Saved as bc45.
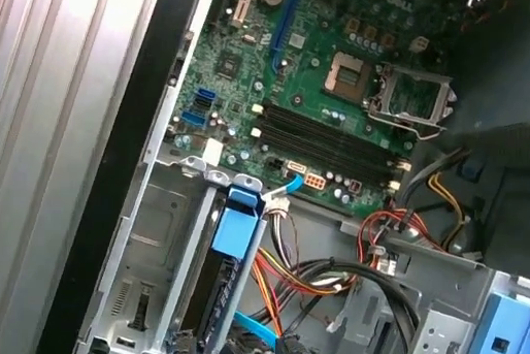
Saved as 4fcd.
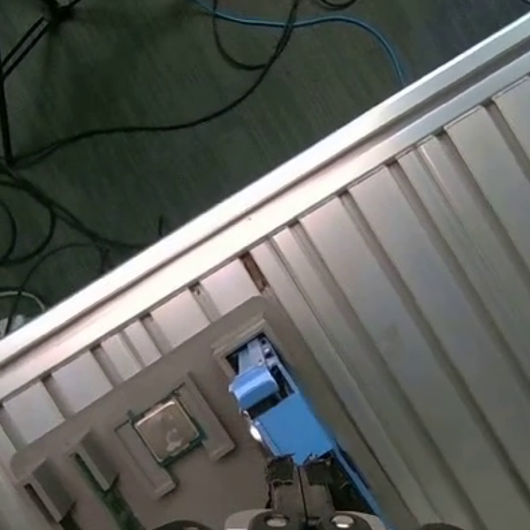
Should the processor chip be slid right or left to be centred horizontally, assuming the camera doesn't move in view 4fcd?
right
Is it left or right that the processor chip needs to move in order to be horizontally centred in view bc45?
left
